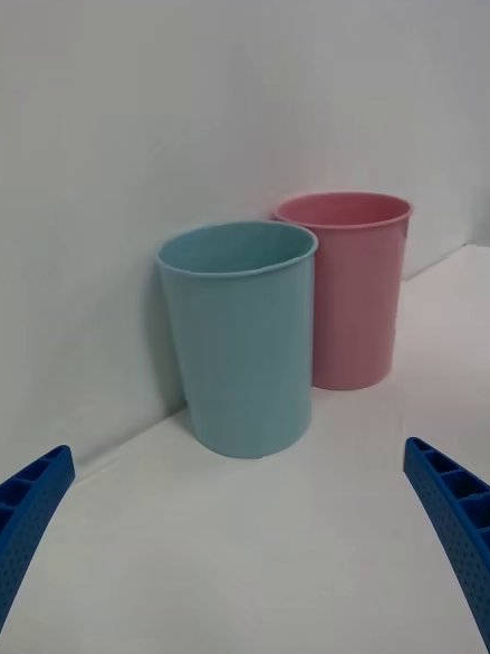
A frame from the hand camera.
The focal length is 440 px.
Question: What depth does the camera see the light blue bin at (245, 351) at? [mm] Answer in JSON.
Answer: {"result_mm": 422}

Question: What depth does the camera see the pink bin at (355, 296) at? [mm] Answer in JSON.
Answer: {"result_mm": 513}

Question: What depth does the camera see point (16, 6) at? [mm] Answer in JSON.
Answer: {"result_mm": 334}

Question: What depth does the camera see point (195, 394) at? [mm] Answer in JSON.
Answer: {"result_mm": 471}

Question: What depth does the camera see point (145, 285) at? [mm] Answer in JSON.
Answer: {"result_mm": 485}

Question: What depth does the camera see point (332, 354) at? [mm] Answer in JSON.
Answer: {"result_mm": 557}

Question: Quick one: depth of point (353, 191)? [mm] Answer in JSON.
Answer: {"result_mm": 602}

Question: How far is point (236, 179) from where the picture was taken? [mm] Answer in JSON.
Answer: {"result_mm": 515}

